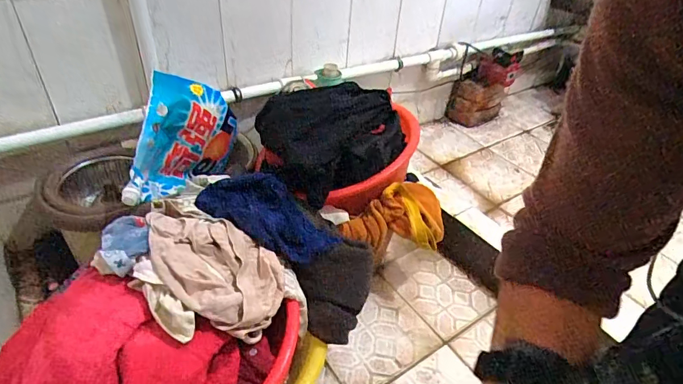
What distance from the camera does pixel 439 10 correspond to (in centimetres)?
149.2

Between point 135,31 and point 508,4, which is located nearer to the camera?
point 135,31

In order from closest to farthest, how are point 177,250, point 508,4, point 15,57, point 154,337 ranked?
point 154,337 < point 177,250 < point 15,57 < point 508,4

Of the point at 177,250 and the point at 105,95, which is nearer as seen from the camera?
the point at 177,250

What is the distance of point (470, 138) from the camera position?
1659 millimetres

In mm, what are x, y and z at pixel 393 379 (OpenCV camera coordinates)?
(107, 386, 874)

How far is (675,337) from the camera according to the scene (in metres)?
0.25

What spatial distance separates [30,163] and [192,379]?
69.7 centimetres

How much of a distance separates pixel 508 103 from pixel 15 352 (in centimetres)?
187.4

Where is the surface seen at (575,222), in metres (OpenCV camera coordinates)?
(0.152, 0.020, 0.276)

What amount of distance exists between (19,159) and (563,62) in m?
2.21

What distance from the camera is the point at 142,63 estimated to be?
3.291 feet

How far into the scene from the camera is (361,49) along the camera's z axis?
149.0 cm

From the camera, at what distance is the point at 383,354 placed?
36.12 inches

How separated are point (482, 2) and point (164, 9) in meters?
1.15

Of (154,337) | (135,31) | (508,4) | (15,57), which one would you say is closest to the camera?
(154,337)

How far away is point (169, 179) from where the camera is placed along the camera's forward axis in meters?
0.92

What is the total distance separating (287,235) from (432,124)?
44.49 inches

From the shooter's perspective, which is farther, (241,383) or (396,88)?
(396,88)

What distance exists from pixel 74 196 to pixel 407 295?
2.647 ft

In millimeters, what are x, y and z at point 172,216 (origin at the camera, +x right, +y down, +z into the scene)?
(-275, 39, 689)

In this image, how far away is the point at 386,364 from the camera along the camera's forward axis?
90.0cm

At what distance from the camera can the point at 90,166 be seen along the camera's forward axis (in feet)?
3.13
